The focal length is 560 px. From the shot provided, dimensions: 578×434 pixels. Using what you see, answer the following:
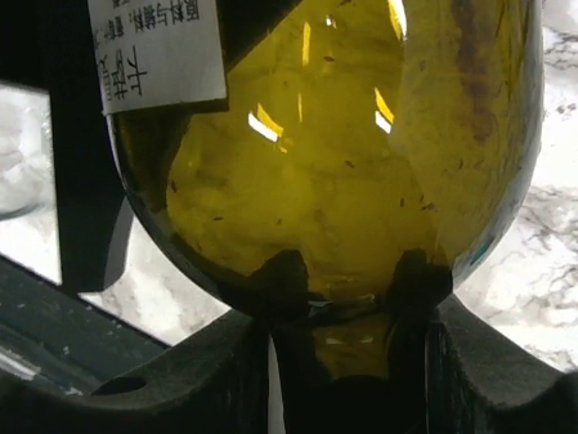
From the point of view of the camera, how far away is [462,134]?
79 mm

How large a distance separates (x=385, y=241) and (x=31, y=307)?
1.326ft

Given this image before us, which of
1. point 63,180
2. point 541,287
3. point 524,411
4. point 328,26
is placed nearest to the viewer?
point 524,411

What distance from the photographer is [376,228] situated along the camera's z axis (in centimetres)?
8.2

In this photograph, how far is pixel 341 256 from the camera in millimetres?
84

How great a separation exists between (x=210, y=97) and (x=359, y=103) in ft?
0.070

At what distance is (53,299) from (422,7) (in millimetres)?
410

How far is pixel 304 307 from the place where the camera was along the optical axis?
0.296 ft

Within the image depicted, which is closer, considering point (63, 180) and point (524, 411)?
point (524, 411)

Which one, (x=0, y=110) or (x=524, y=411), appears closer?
(x=524, y=411)

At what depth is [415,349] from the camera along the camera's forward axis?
10.1 centimetres

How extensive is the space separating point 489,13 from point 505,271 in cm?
30.3

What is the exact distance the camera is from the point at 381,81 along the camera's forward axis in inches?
2.91

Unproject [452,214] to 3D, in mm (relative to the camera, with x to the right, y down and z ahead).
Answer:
(25, 0, 83)

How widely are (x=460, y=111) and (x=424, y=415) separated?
0.061 m

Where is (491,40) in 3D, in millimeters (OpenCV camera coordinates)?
(28, -25, 74)

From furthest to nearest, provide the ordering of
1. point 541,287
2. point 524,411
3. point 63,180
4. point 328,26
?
point 541,287 → point 63,180 → point 328,26 → point 524,411

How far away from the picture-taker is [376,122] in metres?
0.076

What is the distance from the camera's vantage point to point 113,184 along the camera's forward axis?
143 mm

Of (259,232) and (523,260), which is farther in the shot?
(523,260)

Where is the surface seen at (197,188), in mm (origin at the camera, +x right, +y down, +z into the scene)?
(-13, -4, 85)

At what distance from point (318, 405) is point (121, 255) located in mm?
75

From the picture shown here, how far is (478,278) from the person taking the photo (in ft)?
1.152
